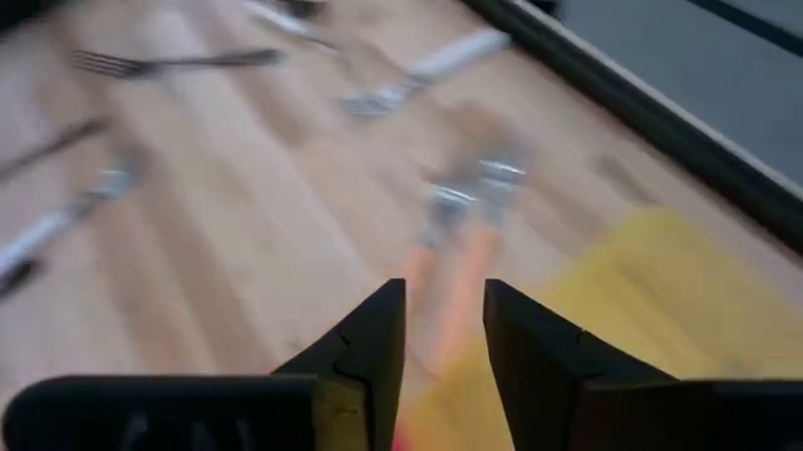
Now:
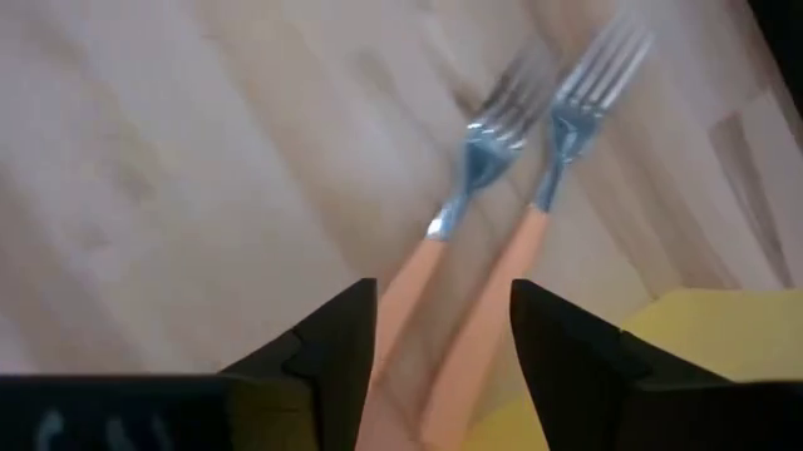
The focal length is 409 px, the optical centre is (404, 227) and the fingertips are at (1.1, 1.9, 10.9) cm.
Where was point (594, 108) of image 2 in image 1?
[514, 170]
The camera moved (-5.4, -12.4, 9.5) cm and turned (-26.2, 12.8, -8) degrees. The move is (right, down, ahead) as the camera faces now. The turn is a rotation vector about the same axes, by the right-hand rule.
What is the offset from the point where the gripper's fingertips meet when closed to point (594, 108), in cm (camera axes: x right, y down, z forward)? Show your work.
Same point in image 1: (514, 170)
Lens distortion: small
Without the rotation = (514, 170) rotated by (26.2, -12.8, 8) degrees = (452, -30)
Shift in x = 452 − 594 = -142 px
Pixels from centre = 452 − 404 = 48 px
Depth = (focal length × move right − pixels from centre × move ahead) / shift = (409 × (-5.4) − 48 × 9.5) / (-142) = (-2208.6 − 456) / (-142) = -2664.6 / (-142) = 18.8 cm
Right of the camera = (x − centre x) × depth / focal length = (594 − 404) × 18.8 / 409 = 8.7 cm
Down from the camera = (y − centre y) × depth / focal length = (108 − 227) × 18.8 / 409 = -5.5 cm
Offset = (right, down, depth) − fingertips = (8.7, -5.5, 18.8) − (1.1, 1.9, 10.9) = (7.6, -7.4, 7.9) cm
Between the fingers? no
